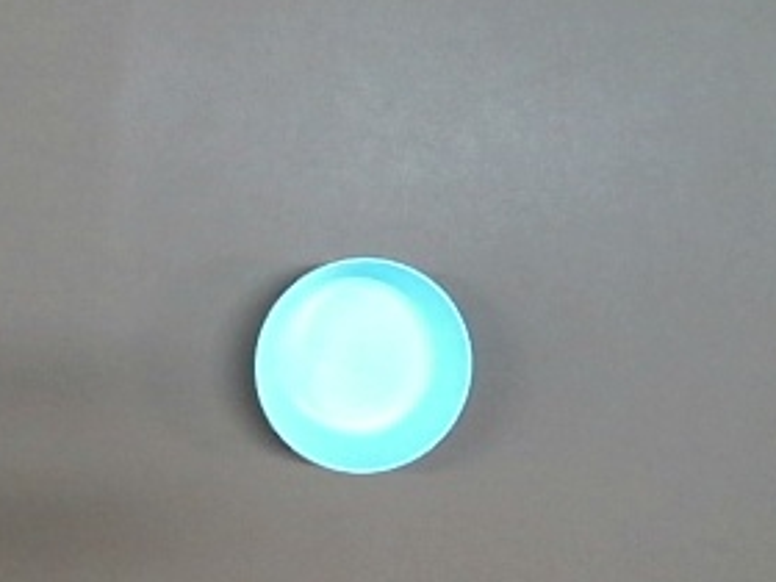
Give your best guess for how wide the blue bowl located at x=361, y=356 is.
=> 4.8 inches
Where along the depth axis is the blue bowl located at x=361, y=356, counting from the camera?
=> 24.5 inches
